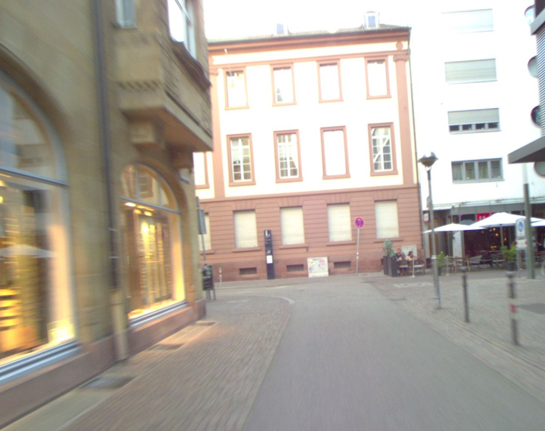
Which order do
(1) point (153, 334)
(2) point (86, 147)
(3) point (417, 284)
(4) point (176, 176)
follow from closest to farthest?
(2) point (86, 147) → (1) point (153, 334) → (4) point (176, 176) → (3) point (417, 284)

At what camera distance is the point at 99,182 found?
5.93 meters

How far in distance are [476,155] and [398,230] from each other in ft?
19.9

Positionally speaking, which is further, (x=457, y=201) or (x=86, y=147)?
(x=457, y=201)

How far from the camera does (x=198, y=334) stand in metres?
8.61

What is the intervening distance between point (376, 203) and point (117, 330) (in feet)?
62.2

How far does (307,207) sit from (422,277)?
776 centimetres

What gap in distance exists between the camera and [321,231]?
22.8 meters

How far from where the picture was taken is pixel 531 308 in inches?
328

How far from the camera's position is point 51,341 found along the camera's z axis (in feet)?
17.8

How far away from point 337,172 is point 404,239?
544cm

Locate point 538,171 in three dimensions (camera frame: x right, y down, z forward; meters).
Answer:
(15.40, -2.54, 21.94)

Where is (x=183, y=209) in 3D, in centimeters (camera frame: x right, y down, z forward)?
(-198, -9, 960)

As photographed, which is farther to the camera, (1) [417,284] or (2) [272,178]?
(2) [272,178]

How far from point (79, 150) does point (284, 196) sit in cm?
1780

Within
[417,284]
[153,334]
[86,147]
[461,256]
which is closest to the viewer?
[86,147]

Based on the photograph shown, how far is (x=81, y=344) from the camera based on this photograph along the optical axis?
5.31 m

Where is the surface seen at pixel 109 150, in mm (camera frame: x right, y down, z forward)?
(-2395, -943, 6461)

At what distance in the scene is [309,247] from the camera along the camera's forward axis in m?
22.4

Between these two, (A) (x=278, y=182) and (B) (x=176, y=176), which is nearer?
(B) (x=176, y=176)

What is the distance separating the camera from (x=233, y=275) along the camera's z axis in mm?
23294

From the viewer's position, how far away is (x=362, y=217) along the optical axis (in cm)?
2258

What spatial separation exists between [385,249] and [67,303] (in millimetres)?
16882
